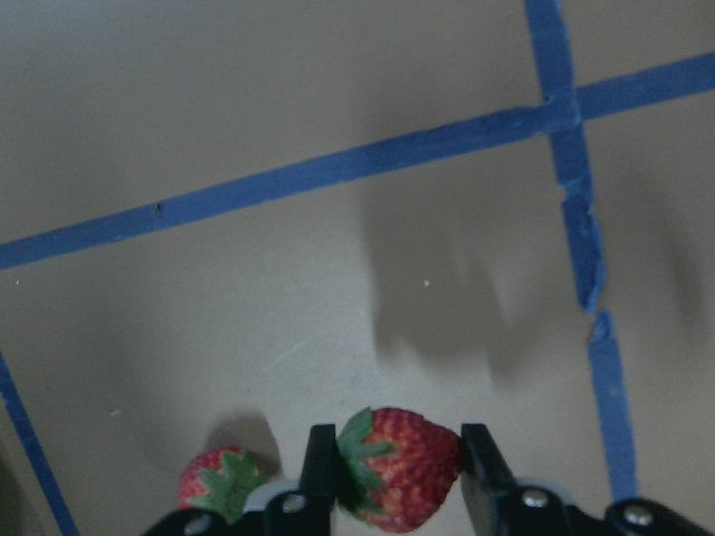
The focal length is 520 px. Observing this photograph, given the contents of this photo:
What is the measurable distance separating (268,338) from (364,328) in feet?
0.12

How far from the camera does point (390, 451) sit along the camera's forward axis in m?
0.13

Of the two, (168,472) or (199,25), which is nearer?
(199,25)

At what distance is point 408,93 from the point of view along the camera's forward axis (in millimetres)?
157

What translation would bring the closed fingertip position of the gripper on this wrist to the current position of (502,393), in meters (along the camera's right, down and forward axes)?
(0.036, -0.016, 0.016)

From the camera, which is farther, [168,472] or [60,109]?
[168,472]

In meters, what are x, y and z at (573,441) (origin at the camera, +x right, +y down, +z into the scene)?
(0.073, 0.058, 0.176)

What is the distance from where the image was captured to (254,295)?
0.608 ft

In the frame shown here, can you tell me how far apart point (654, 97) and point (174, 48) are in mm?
146

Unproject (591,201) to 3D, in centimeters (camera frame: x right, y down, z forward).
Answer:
(6.9, -2.0, 15.5)

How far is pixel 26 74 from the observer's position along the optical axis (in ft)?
0.59

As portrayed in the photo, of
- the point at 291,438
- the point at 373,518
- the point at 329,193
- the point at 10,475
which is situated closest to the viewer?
the point at 373,518

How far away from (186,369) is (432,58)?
0.14 m

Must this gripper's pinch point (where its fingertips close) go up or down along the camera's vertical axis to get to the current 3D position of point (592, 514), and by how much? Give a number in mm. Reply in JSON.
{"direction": "down", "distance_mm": 28}

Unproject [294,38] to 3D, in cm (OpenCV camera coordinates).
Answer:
(-2.0, -7.1, 15.9)

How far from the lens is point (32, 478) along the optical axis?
0.23 m

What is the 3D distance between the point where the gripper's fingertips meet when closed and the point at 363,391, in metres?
0.03

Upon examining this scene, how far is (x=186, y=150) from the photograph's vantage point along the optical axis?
0.18m

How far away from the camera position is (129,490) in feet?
0.73

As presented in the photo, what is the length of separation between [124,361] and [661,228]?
0.642 feet

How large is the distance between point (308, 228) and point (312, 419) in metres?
0.07

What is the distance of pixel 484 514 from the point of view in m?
0.13

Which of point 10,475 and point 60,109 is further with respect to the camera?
point 10,475

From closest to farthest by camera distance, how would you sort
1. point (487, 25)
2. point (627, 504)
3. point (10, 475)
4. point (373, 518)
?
1. point (627, 504)
2. point (373, 518)
3. point (487, 25)
4. point (10, 475)

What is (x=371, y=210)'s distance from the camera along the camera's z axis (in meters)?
0.17

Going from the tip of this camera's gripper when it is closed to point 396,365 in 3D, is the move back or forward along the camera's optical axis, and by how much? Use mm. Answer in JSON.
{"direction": "forward", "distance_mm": 21}

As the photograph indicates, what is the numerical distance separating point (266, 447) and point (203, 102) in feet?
0.42
